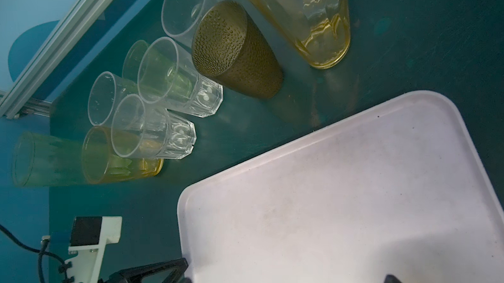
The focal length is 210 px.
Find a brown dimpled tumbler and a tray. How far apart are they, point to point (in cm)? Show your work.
Brown dimpled tumbler: pixel (234, 58), depth ≈ 21.4 cm
Tray: pixel (370, 200), depth ≈ 23.1 cm
Gap in the image plane ≈ 19.6 cm
Depth gap = 23.1 - 21.4 = 1.7 cm
Total distance = √(gap in the image plane² + depth gap²) = √(19.6² + 1.7²) = 19.7 cm
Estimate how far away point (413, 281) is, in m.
0.21
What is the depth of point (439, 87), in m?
0.21
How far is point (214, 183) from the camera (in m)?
0.33
